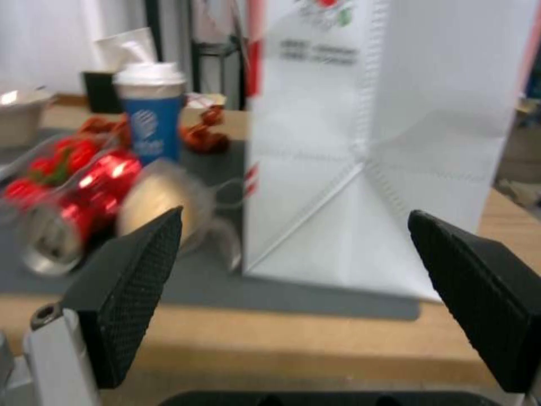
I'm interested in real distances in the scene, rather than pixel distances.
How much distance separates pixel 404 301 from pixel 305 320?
97 mm

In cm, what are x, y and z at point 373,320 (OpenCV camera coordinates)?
(8.8, 7.3, 23.1)

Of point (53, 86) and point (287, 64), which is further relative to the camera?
point (53, 86)

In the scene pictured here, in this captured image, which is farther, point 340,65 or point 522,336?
point 340,65

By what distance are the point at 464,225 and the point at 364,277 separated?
0.09 meters

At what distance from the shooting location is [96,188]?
0.958 ft

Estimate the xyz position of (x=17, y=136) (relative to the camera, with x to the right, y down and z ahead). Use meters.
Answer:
(-0.446, -0.092, 0.477)

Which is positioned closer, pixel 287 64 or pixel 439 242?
pixel 439 242

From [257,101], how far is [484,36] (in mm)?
160

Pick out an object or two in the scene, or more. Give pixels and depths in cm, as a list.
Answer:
- can (73, 217): 25.0 cm
- bag (382, 140): 21.6 cm

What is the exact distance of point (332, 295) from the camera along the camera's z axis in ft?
0.82

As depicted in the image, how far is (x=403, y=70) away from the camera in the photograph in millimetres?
199

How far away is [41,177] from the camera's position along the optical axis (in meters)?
0.37

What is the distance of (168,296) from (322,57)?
0.20m

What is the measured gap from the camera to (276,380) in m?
0.21

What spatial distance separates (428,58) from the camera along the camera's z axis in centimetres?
19.2

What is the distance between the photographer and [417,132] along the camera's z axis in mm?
207

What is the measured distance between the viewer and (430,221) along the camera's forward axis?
0.10 metres
